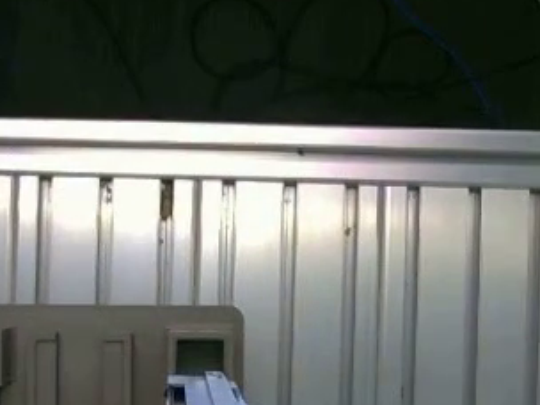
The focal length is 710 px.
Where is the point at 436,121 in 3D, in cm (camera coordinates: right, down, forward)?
(29.9, -14.4, 136.5)

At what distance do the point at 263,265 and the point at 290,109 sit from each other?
0.899 m

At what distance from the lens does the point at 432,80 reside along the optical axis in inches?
53.94

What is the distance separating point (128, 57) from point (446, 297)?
3.202 feet

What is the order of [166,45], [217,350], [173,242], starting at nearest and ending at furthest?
1. [217,350]
2. [173,242]
3. [166,45]

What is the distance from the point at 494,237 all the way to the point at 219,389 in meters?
0.313

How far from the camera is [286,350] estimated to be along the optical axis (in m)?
0.458

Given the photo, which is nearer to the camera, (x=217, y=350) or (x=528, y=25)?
(x=217, y=350)

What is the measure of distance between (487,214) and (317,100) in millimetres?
883

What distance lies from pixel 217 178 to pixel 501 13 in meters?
1.084

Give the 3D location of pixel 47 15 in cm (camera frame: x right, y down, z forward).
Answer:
(-41.4, -34.7, 130.5)

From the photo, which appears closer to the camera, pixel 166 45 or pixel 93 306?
pixel 93 306

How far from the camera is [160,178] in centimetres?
46.2

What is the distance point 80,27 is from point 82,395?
1014mm

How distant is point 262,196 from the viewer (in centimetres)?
46.6

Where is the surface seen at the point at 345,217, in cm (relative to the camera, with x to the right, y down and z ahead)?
(4.8, 1.1, 47.5)

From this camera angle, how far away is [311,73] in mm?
1345

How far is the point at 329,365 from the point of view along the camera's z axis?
18.06 inches

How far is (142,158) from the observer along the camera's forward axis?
1.514 ft

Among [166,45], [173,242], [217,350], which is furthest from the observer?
[166,45]

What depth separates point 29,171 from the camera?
45.1cm

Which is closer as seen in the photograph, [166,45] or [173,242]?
[173,242]

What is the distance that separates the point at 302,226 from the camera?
0.467 meters
